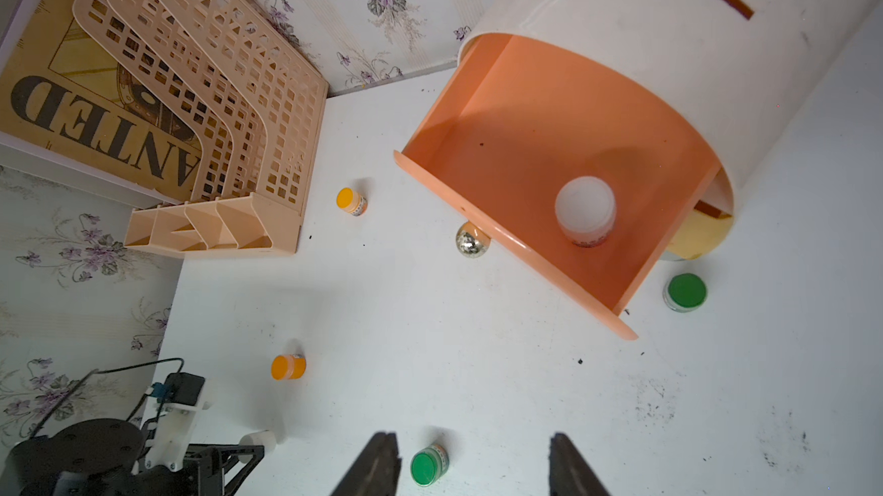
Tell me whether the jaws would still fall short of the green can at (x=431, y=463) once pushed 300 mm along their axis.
no

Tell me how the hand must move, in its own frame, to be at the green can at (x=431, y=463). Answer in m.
0.037 m left / 0.266 m down / 0.176 m forward

